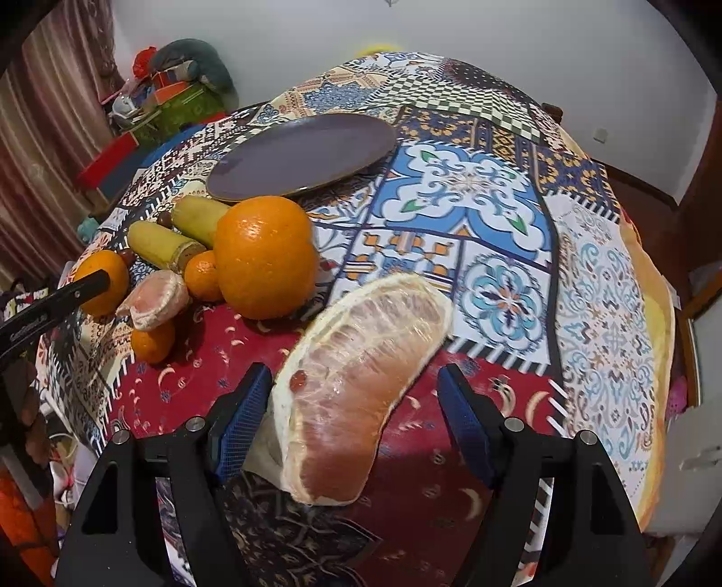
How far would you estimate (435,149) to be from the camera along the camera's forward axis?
223 millimetres

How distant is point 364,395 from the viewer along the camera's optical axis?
0.11 m

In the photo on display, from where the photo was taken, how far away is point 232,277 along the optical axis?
123mm

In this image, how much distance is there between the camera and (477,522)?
0.08m

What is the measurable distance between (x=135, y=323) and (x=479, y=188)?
0.24m

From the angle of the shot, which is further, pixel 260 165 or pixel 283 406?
pixel 260 165

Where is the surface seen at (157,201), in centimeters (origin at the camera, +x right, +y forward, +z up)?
(-22.6, 25.1, 11.3)

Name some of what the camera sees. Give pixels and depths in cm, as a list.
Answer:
- big pomelo segment (361, 388): 10.7 cm
- dark purple plate (302, 156): 25.6 cm

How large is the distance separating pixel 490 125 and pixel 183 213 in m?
0.36

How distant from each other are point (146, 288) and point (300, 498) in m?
0.14

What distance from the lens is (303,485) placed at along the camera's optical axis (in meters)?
0.08

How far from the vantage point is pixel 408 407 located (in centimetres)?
11.1

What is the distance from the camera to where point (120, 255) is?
0.656 feet

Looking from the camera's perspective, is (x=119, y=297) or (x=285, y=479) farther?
(x=119, y=297)

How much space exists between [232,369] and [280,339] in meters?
0.03

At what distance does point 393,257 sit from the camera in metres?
0.16

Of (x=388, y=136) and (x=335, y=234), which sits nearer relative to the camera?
(x=335, y=234)

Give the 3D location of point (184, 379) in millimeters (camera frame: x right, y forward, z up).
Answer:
(-94, 132, -45)
